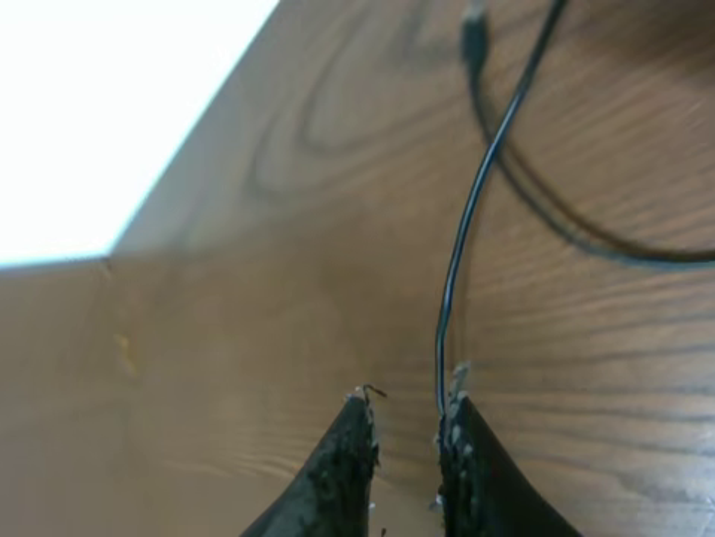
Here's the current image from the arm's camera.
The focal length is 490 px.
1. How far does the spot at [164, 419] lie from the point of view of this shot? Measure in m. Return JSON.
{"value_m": 0.690}
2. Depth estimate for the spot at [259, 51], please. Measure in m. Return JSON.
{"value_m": 0.379}
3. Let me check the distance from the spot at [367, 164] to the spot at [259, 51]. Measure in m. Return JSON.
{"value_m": 0.151}
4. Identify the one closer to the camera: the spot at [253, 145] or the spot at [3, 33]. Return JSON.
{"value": "spot at [3, 33]"}
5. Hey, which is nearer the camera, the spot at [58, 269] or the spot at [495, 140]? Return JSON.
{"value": "spot at [495, 140]"}
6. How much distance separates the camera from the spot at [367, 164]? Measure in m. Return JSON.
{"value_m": 0.305}
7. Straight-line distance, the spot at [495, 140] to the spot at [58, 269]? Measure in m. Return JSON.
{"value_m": 0.771}
